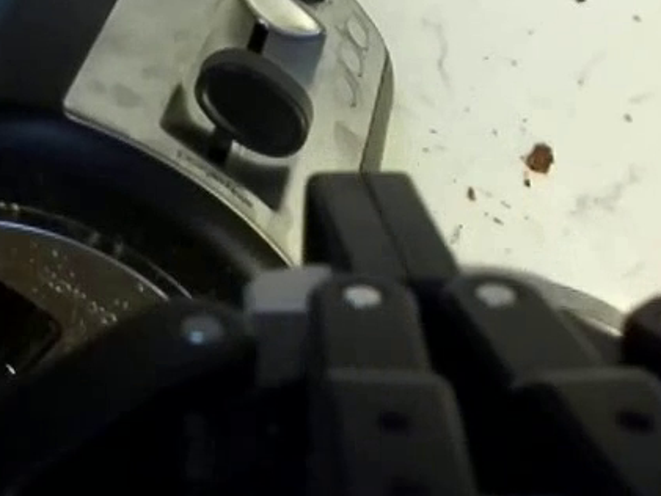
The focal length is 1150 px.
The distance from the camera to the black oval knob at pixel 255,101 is 31.9 cm.
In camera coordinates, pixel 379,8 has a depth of 45.5 cm.
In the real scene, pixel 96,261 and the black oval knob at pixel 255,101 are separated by 6.4 cm, point to point.
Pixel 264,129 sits 32.4 cm from the camera.
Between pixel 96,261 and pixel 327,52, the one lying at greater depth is pixel 327,52.
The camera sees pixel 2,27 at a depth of 34.5 cm.
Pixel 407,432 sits 9.9 cm from the camera.
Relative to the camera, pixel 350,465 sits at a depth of 9.4 cm.
